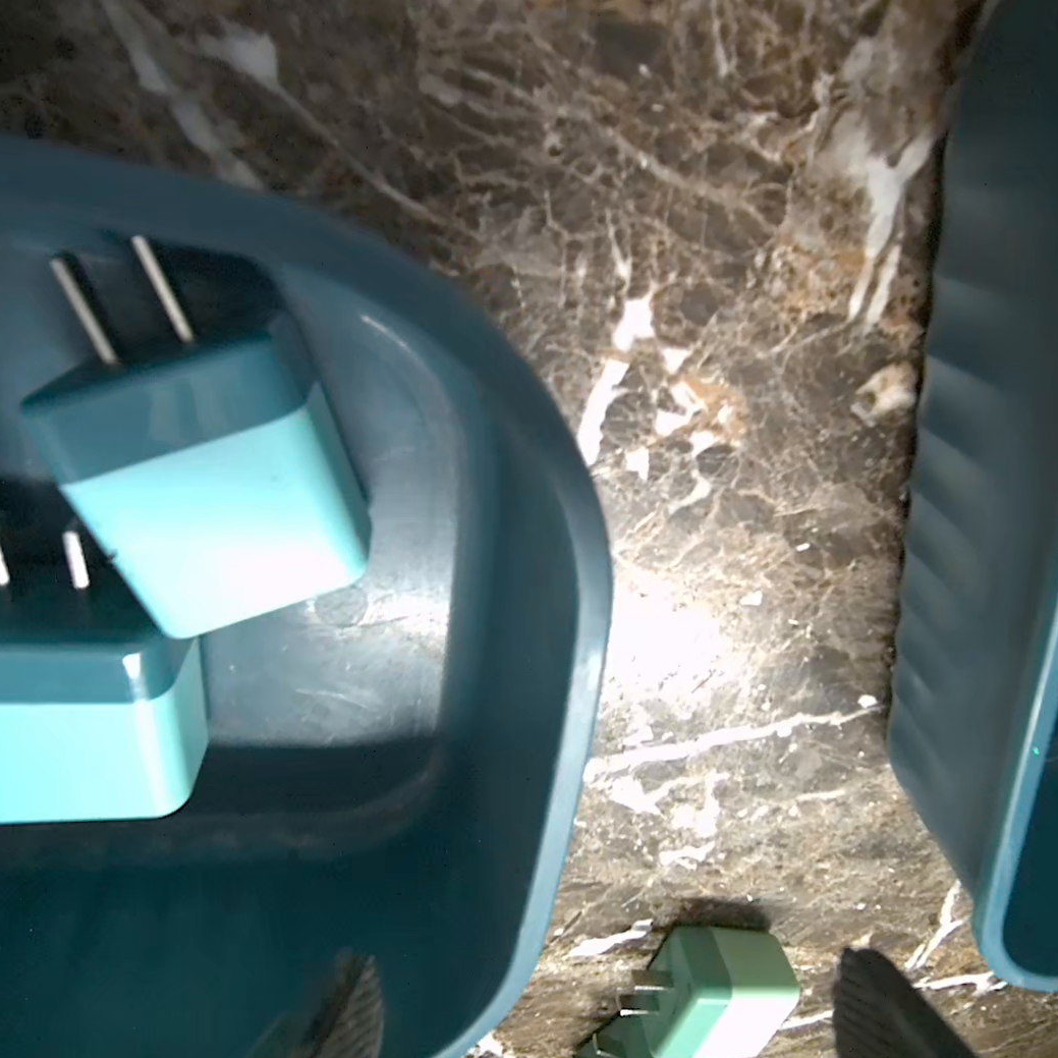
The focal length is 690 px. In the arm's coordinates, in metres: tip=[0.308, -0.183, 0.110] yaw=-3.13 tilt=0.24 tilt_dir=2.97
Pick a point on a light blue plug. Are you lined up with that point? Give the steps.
Light blue plug: pixel (196, 455)
Going straight down, the gripper lands at: (565, 835)
Offset right in the picture ≈ -0.052 m
Offset up in the picture ≈ 0.056 m
Picture right, in the arm's axes = (cos(yaw), sin(yaw)) = (cos(-3.13), sin(-3.13)) = (-1.000, -0.012)
Picture up, in the arm's axes = (-sin(yaw), cos(yaw)) = (0.012, -1.000)
Move = offset right × picture right + offset up × picture up = -0.052 × (-1.000, -0.012) + 0.056 × (0.012, -1.000) = (0.053, -0.055) m
New position = tip + move = (0.308, -0.183) + (0.053, -0.055) = (0.361, -0.238) m
Length of the move = √(0.053² + (-0.055)²) = 0.076 m
Lined up (within 0.02 m)? 0.076 ≥ 0.02, so no
